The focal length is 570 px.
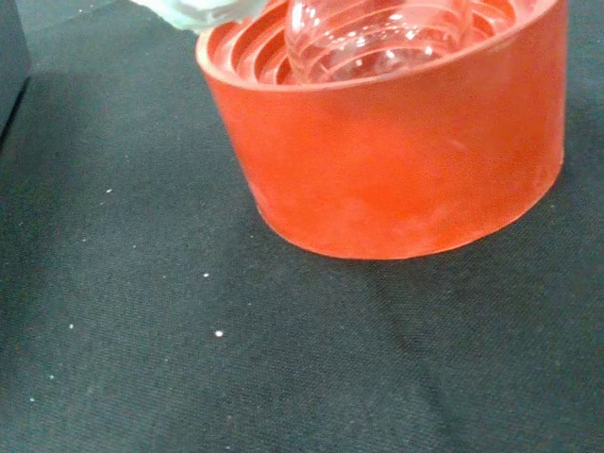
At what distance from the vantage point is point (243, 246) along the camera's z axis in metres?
0.16

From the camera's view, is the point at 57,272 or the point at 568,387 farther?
the point at 57,272

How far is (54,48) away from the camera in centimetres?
35.0

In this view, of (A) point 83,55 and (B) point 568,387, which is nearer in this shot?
(B) point 568,387

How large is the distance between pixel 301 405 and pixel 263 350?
1.8cm

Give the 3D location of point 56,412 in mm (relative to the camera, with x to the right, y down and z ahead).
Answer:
(-57, 43, 133)

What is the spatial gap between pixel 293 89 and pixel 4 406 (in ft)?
0.33

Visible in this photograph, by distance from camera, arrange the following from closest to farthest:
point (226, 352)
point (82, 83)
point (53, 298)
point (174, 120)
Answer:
point (226, 352) < point (53, 298) < point (174, 120) < point (82, 83)

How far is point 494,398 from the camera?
110 mm

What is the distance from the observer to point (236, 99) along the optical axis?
13.5 cm

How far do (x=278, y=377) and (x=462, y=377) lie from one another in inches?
1.52

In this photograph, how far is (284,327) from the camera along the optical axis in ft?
0.45

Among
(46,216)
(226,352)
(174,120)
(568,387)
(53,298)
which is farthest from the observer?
(174,120)

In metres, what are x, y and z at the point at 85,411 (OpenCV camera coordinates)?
(-0.049, 0.042, 0.132)

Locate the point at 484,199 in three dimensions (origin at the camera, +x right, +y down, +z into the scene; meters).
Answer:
(0.043, -0.007, 0.138)

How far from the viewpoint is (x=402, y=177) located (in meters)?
0.13

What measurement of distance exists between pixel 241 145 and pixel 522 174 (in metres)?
0.07

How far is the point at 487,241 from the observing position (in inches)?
5.61

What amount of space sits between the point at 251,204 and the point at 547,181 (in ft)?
0.28

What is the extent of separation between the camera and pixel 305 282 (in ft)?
0.48

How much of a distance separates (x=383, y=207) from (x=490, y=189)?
0.03 meters

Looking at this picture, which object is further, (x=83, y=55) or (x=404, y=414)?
(x=83, y=55)

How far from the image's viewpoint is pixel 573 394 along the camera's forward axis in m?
0.11
